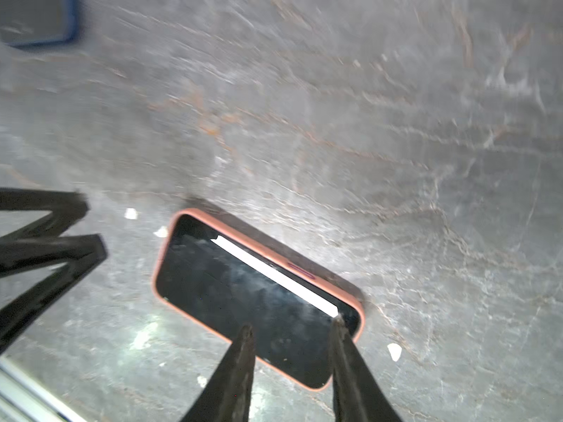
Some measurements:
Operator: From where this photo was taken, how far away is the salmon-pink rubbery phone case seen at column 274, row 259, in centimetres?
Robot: 16.6
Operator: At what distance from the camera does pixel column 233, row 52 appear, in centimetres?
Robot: 15.6
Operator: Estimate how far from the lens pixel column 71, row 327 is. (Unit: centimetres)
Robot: 23.2
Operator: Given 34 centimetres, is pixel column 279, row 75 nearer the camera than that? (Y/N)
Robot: Y
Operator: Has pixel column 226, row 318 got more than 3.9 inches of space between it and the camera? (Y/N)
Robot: Y
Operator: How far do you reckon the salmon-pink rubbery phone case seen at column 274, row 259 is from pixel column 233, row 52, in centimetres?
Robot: 13.2
